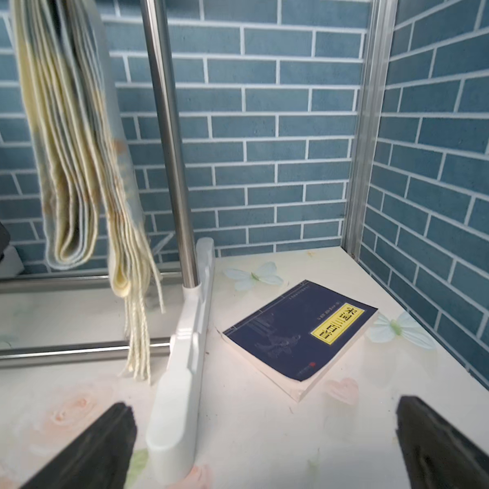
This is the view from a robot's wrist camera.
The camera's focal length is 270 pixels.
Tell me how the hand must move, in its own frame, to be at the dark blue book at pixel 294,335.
4.5 cm right / 16.5 cm down / 22.0 cm forward

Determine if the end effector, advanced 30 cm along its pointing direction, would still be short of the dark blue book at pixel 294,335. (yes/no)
no

